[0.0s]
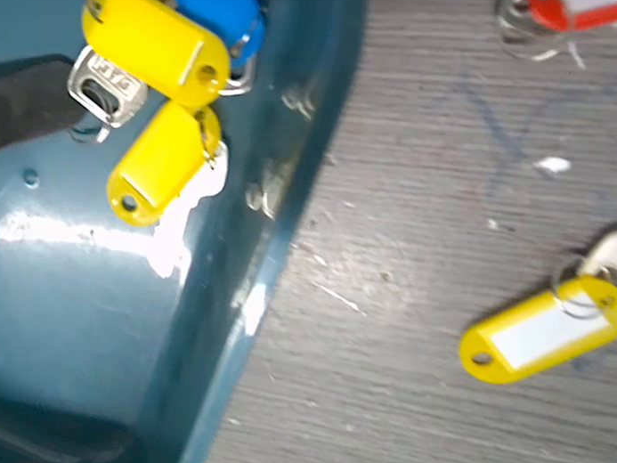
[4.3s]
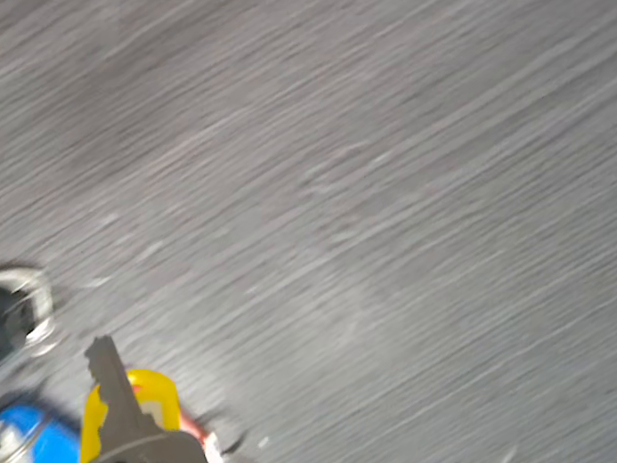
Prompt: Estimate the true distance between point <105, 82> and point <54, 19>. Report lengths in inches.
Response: 0.9 in

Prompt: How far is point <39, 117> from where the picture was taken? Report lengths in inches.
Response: 6.6 in

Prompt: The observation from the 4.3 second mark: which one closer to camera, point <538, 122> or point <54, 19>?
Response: point <54, 19>

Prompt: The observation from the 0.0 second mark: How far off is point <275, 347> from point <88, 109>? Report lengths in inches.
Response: 4.1 in

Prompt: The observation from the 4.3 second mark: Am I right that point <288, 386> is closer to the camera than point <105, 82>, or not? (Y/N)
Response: N

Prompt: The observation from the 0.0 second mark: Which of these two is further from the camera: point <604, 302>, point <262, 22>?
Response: point <604, 302>

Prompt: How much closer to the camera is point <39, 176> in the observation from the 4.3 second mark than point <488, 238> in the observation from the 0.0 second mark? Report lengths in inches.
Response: 1.4 in

